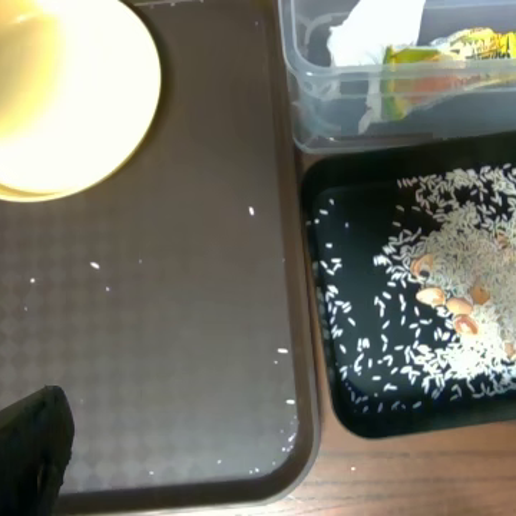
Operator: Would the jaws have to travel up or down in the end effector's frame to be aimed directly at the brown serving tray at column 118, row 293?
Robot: down
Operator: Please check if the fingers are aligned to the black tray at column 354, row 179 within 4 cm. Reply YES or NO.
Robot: NO
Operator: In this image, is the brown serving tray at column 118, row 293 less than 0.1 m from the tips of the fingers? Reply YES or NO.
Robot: NO
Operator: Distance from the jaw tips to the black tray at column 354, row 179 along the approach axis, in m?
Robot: 0.271
